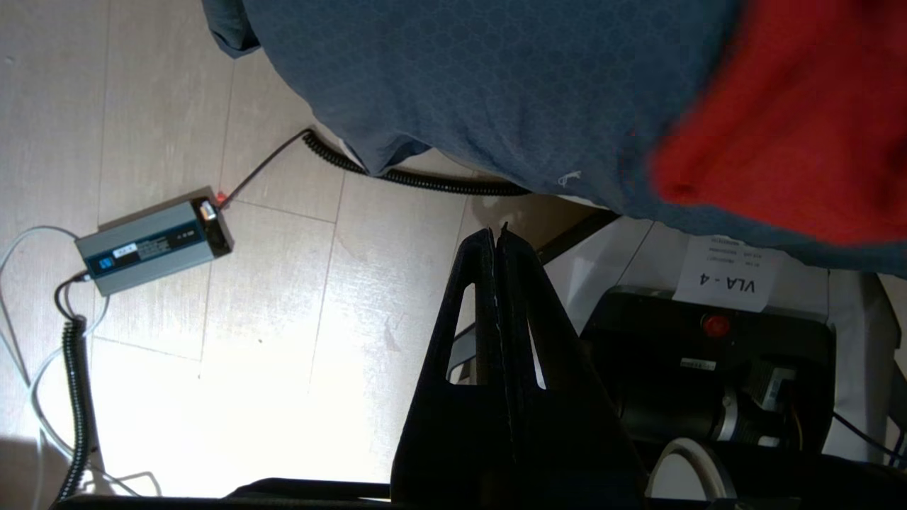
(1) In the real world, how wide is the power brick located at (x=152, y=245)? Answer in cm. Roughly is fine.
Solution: 11
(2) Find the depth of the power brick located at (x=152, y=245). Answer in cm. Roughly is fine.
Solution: 76
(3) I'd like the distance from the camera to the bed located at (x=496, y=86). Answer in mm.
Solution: 201
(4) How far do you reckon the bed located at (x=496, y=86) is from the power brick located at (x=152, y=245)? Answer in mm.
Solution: 753
